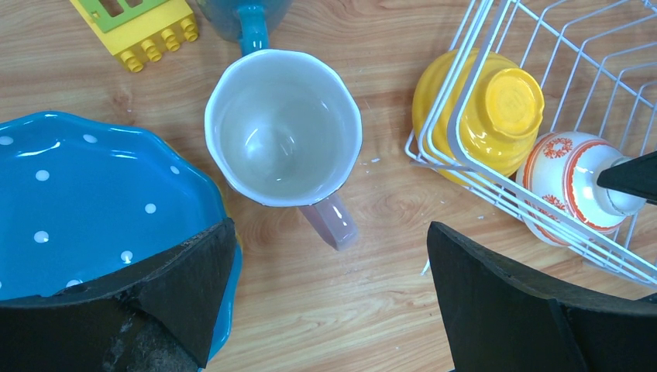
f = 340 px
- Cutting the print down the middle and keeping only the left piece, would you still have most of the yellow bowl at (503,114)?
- no
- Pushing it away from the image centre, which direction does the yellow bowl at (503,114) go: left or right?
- right
